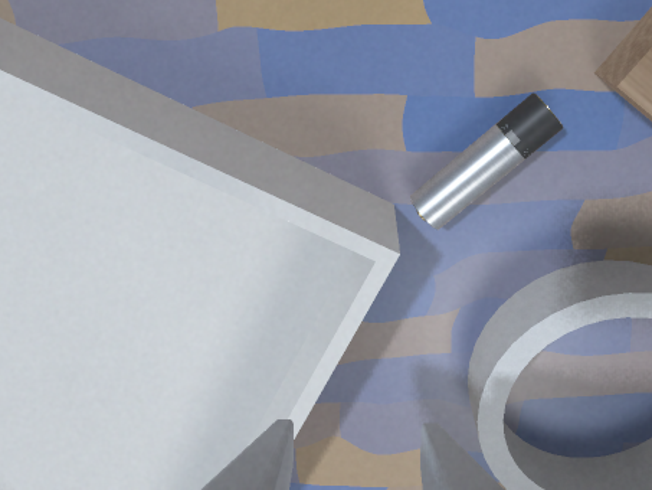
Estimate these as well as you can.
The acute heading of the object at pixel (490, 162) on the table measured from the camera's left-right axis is 44°.
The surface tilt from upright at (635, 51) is 0°.
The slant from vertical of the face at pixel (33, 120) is 90°.
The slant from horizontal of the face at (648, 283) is 90°.
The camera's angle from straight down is 24°.
